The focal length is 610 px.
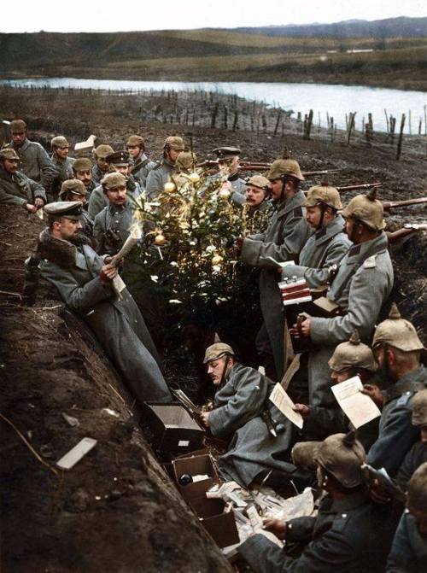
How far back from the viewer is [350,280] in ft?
16.3

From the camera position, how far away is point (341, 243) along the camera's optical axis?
5.55 m

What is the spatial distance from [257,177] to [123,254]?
2366 mm

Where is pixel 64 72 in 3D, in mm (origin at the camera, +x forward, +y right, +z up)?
(18000, -4432, 6375)

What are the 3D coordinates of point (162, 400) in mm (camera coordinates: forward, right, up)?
(6016, -505, -1129)

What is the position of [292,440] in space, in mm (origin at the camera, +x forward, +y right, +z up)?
(5168, 675, -1313)

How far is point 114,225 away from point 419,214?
7.53 meters

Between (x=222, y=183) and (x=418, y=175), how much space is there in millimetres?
15365

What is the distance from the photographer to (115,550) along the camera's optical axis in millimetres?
2832

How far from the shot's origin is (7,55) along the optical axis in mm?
14750

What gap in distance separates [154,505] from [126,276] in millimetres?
4102

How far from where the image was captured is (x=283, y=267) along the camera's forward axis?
578 centimetres

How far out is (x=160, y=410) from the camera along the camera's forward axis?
218 inches

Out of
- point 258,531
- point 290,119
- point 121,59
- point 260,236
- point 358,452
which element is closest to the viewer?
point 358,452

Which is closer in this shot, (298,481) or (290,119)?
(298,481)

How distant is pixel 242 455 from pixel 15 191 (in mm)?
6207

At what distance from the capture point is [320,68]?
24.6 meters

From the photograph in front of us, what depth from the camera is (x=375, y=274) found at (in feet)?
15.5

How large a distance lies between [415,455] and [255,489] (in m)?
1.93

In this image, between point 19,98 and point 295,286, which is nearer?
point 295,286

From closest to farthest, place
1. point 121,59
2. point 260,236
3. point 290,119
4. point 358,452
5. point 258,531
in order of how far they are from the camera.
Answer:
point 358,452, point 258,531, point 260,236, point 121,59, point 290,119

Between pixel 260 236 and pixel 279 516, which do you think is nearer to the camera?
pixel 279 516

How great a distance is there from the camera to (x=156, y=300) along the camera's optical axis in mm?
7305
